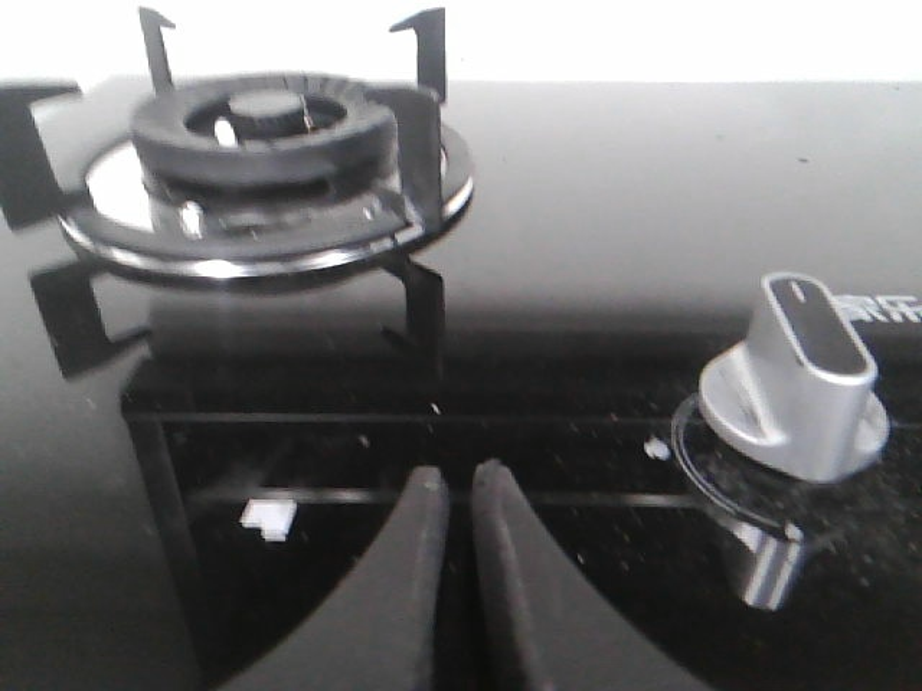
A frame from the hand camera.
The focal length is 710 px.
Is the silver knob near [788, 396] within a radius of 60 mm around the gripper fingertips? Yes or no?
no

